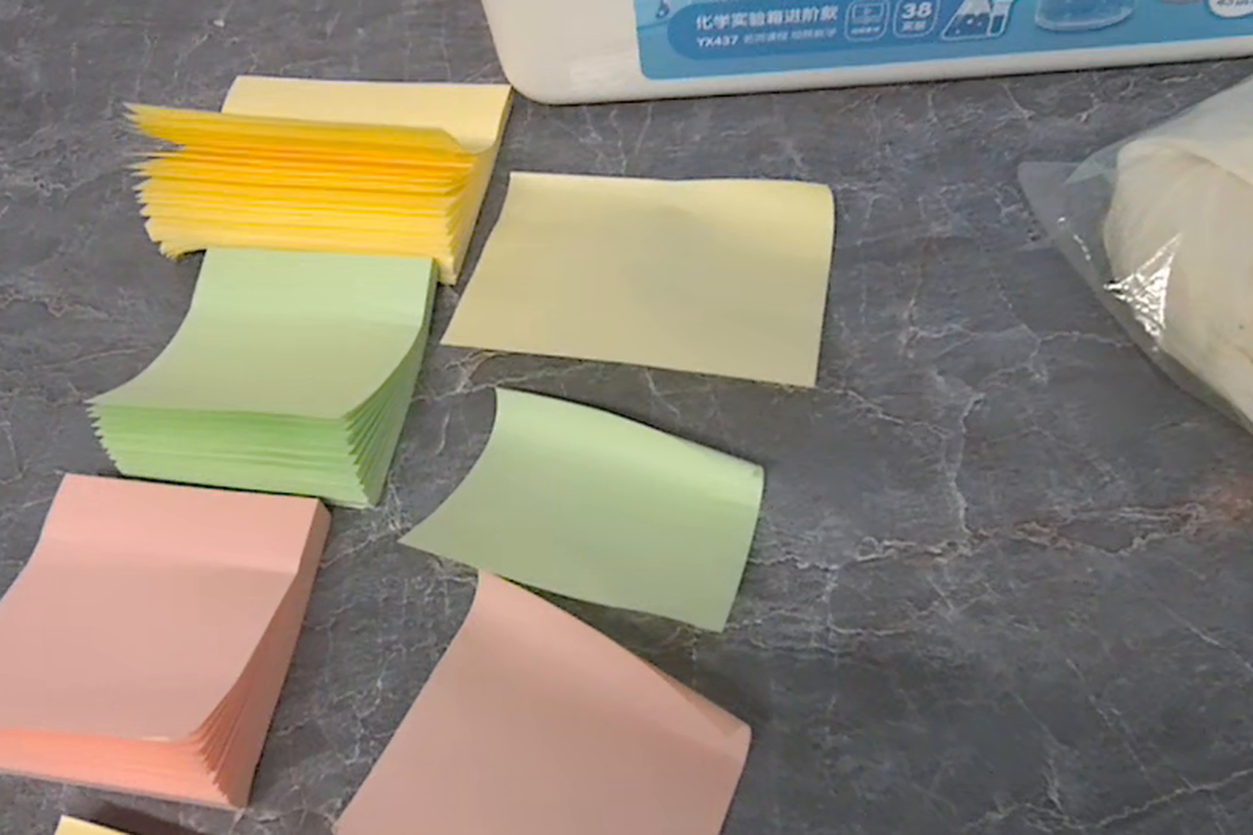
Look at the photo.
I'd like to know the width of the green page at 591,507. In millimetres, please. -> 49 mm.
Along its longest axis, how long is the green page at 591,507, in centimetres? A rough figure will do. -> 8 cm.
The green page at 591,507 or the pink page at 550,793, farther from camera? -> The green page.
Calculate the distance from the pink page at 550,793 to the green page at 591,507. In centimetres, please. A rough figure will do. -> 7 cm.
